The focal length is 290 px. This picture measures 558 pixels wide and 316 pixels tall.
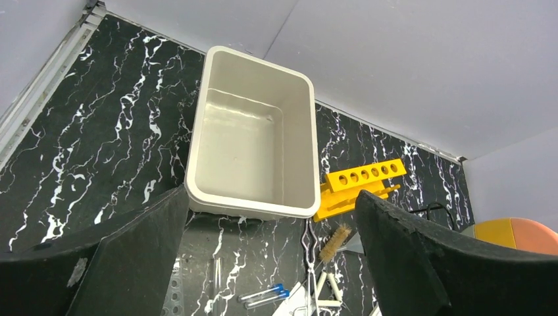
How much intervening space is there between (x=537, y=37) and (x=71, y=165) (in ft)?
3.017

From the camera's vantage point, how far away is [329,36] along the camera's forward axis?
62.9 centimetres

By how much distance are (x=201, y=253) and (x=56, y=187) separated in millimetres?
251

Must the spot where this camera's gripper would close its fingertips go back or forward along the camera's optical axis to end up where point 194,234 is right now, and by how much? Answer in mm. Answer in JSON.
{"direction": "forward", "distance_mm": 349}

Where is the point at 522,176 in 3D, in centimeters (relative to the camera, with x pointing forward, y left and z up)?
(81.1, -71.7, -4.4)

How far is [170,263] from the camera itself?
127 mm

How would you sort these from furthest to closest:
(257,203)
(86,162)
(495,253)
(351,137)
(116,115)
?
(351,137) → (116,115) → (86,162) → (257,203) → (495,253)

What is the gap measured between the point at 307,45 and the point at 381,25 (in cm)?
16.1

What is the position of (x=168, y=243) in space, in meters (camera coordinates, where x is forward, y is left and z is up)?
(0.125, 0.046, -0.036)

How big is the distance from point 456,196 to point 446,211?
10.8 cm

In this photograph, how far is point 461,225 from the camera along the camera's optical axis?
0.818 metres

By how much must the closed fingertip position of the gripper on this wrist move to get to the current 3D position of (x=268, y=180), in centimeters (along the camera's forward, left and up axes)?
(45.2, 1.0, -2.4)

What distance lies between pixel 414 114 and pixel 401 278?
818mm

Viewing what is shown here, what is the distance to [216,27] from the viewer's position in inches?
25.16

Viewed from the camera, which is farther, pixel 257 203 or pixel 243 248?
pixel 243 248

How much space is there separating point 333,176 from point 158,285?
483 millimetres

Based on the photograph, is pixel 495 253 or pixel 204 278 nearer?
pixel 495 253

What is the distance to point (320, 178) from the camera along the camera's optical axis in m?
0.668

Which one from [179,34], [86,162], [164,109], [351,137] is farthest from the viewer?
[351,137]

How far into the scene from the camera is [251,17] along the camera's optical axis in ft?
1.995

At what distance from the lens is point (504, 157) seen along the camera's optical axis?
872mm

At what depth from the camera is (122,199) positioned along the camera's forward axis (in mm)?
472

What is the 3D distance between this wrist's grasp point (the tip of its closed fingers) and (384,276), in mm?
66

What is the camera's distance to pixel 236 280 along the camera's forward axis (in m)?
0.497

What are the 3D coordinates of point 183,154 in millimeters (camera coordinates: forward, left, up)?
(550, 174, 12)

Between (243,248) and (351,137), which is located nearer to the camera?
(243,248)

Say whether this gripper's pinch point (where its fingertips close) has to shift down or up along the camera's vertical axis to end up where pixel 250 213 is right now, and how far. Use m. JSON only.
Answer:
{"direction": "down", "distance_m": 0.074}
